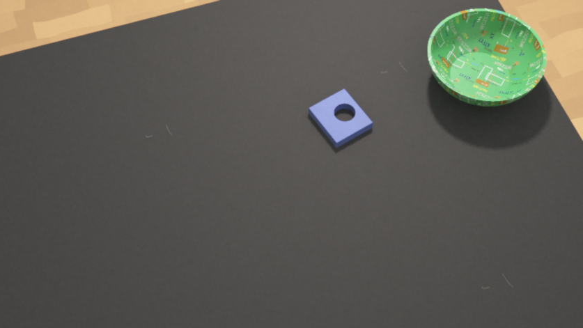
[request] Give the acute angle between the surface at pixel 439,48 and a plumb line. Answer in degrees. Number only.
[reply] 34
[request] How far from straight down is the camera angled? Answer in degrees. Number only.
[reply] 31
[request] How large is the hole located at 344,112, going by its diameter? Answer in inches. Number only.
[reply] 1.1
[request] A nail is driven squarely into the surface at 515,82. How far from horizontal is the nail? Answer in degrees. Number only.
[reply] 47
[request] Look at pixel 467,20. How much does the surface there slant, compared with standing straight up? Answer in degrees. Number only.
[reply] 22
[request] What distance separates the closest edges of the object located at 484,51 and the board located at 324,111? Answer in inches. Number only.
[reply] 3.7
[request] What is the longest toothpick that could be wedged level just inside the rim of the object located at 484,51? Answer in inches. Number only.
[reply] 5.4
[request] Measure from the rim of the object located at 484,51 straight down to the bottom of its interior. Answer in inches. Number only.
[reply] 1.8
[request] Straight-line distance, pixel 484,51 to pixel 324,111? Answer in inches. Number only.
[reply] 9.2
